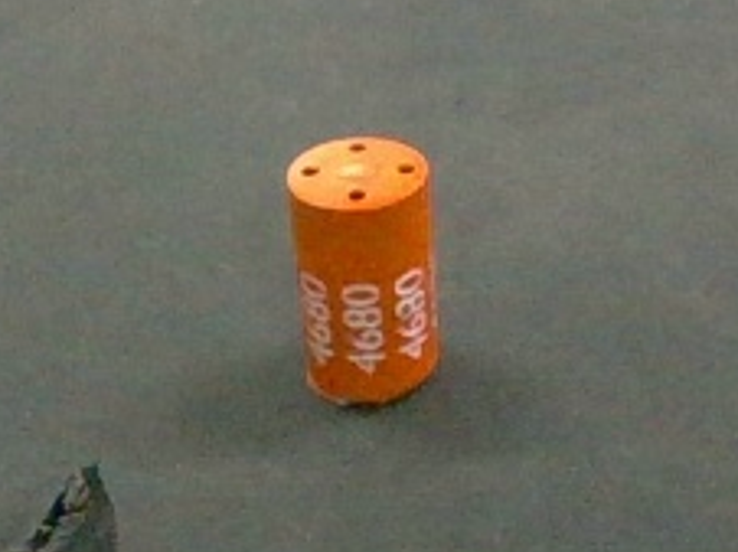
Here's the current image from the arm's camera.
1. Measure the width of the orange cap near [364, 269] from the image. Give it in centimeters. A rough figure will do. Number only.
4
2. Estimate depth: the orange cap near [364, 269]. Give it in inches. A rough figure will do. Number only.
16
